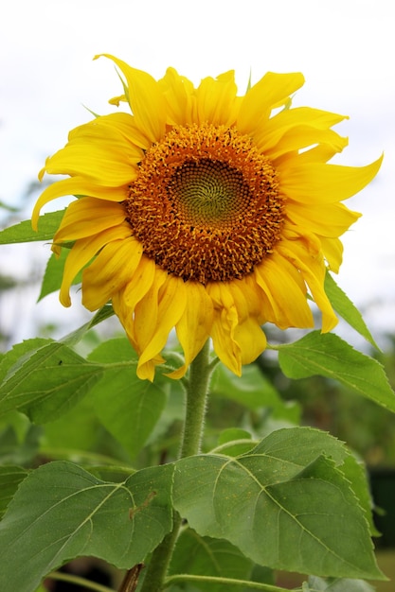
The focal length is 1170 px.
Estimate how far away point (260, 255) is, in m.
0.757
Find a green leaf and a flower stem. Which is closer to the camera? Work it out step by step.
Green leaf: at (280, 505), depth: about 65.4 cm
Flower stem: at (187, 450), depth: about 76.1 cm
Compare the depths: 65.4 < 76.1
Closer: green leaf
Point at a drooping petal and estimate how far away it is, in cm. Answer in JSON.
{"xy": [157, 319], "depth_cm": 72.9}
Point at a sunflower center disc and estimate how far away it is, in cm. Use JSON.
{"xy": [205, 203], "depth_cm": 77.9}
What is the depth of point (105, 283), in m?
0.727
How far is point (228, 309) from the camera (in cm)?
73.3
